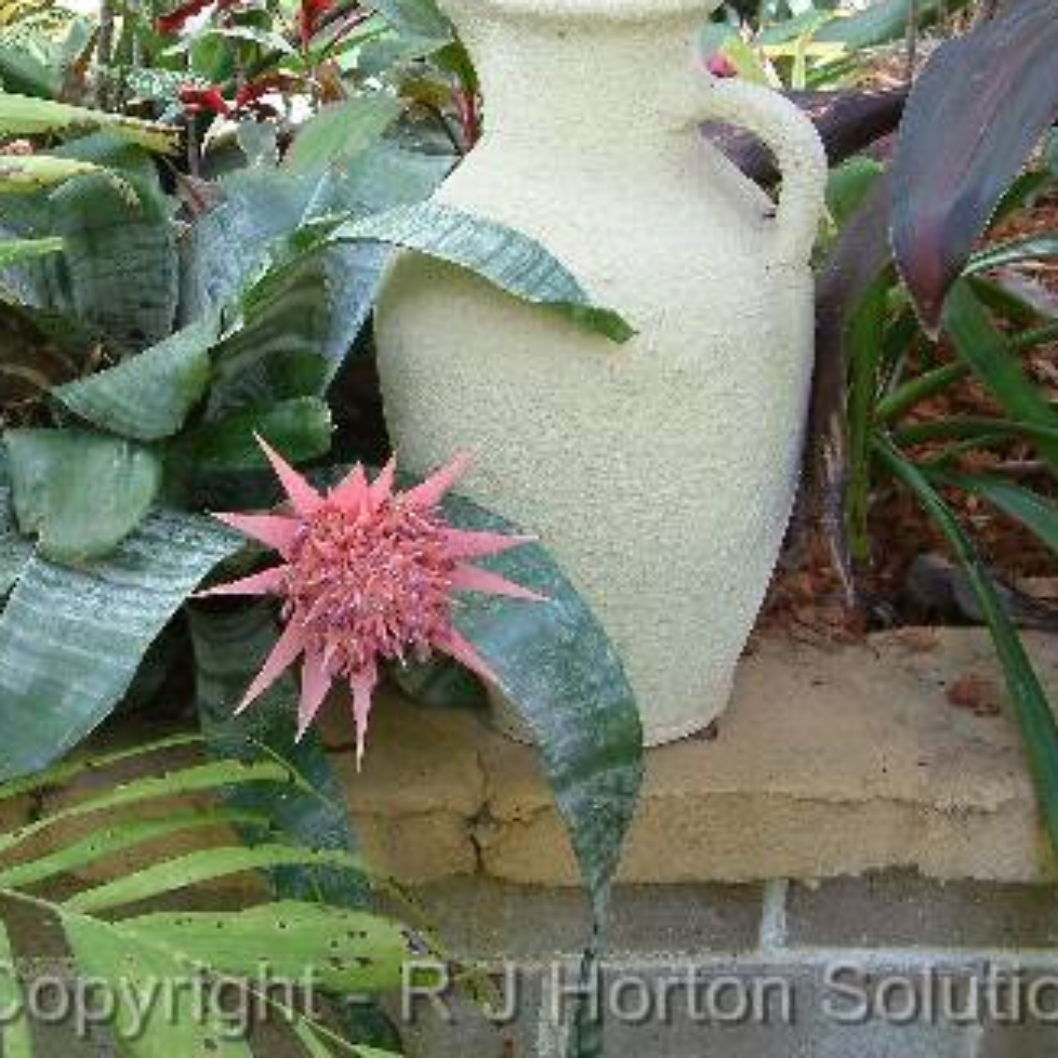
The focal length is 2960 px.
Q1. Tell me the distance from the camera to the cream colored vase.
A1. About 149 cm.

Q2. The bromeliad flower spike at <365, 582> — how wide is it in reality?
A2. About 15 cm.

